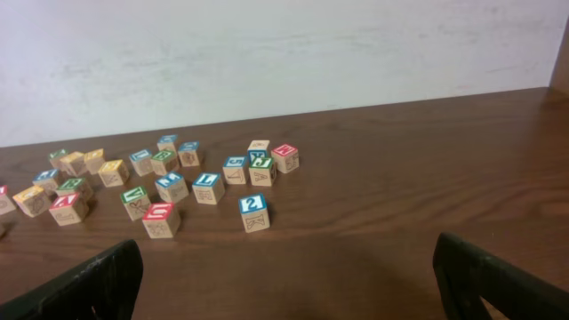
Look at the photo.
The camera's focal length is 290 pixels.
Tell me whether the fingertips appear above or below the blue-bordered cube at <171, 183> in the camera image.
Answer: In the camera image, the fingertips are below the blue-bordered cube at <171, 183>.
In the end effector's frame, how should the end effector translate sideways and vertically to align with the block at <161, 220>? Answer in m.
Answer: In the tool frame, pointing the fingers straight at the block at <161, 220> calls for a shift of 0.139 metres left and 0.130 metres down.
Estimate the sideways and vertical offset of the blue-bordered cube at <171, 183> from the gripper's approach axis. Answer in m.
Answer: It's 0.150 metres left and 0.120 metres down in the gripper's frame.
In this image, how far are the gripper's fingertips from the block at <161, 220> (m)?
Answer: roughly 0.274 metres
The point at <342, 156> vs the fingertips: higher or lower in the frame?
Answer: In the frame, the point at <342, 156> appears higher than the fingertips.
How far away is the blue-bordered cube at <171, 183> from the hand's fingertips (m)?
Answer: About 0.328 metres from the blue-bordered cube at <171, 183>.
